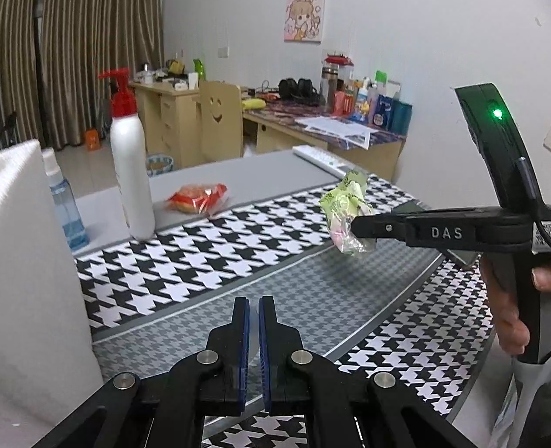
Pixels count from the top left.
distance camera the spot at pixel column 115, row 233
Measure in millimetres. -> It's 294 millimetres away.
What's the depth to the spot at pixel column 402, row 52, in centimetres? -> The spot at pixel column 402, row 52 sits about 89.7 centimetres away.
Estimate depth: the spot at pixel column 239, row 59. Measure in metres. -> That's 1.735 metres.
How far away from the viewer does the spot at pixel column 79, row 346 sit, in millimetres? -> About 134 millimetres.
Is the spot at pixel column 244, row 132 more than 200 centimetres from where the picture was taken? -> no
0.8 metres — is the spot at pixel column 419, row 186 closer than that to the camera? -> no
